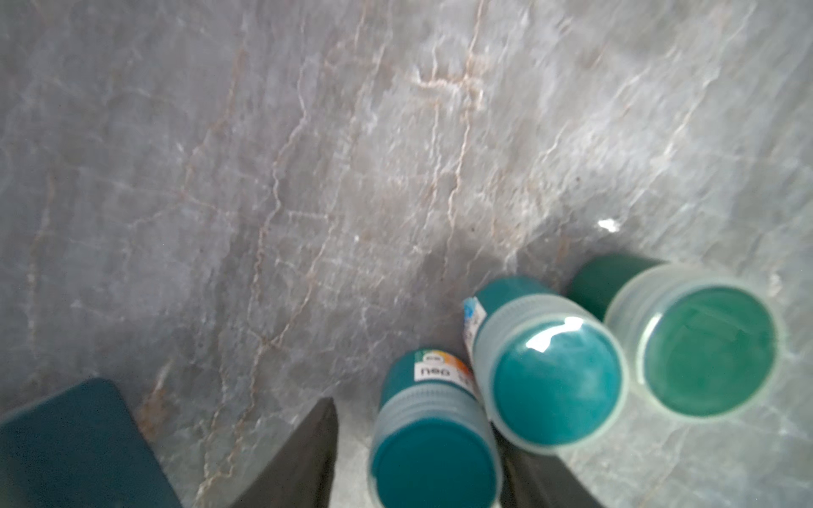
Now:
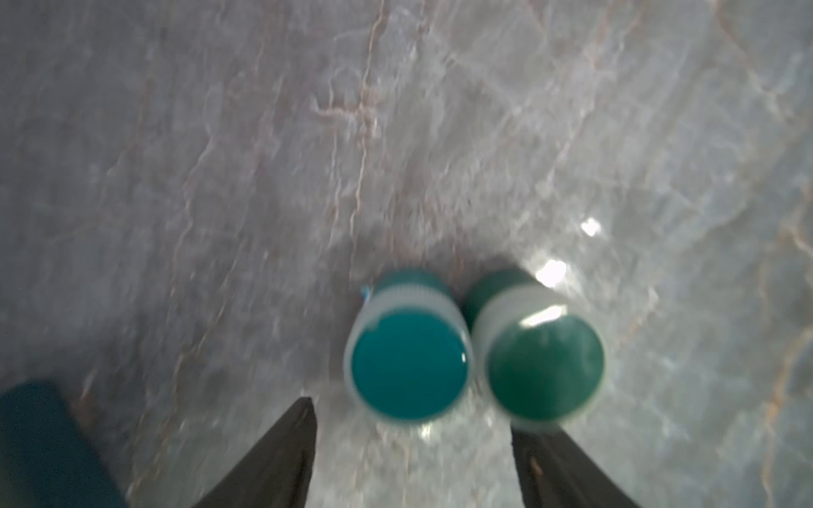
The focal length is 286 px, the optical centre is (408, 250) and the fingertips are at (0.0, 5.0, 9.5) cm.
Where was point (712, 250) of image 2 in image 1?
out of view
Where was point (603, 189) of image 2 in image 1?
[725, 163]
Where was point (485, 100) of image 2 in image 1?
[600, 69]
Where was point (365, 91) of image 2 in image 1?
[471, 61]
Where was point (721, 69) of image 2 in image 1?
out of view
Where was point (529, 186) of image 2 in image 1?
[644, 162]
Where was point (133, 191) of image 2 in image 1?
[219, 170]
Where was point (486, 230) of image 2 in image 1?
[595, 209]
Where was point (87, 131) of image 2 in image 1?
[174, 107]
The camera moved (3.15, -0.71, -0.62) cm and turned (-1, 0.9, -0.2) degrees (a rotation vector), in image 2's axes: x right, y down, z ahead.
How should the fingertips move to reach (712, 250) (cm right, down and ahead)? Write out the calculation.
In image 1: out of view, so can't triangulate
Estimated depth ≈ 9.8 cm
Right of the camera = (x − centre x) × depth / focal length = (712 − 408) × 9.8 / 286 = 10.4 cm
Down from the camera = (y − centre y) × depth / focal length = (250 − 250) × 9.8 / 286 = 0.0 cm
From the fingertips = (right, down, depth) − fingertips = (10.4, 0.0, 9.8) − (0.0, 5.0, 9.5) = (10.4, -5.0, 0.3) cm
Is that point where the fingertips would close? no
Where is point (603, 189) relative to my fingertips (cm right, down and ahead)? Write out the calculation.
In image 1: (725, 163)
Lens distortion: small
Without the rotation = (725, 163) rotated by (1, -0.9, 0.2) degrees = (717, 160)
Disparity in x = 717 − 603 = 114 px
Pixels from centre = 717 − 408 = 309 px
Depth = (focal length × move right − pixels from centre × move ahead) / disparity = (286 × 3.15 − 309 × (-0.62)) / 114 = (900.9 − (-191.58)) / 114 = 1092.48 / 114 = 9.6 cm
Right of the camera = (x − centre x) × depth / focal length = (603 − 408) × 9.6 / 286 = 6.5 cm
Down from the camera = (y − centre y) × depth / focal length = (189 − 250) × 9.6 / 286 = -2.0 cm
From the fingertips = (right, down, depth) − fingertips = (6.5, -2.0, 9.6) − (0.0, 5.0, 9.5) = (6.5, -7.0, 0.1) cm
Is that point where the fingertips would close? no
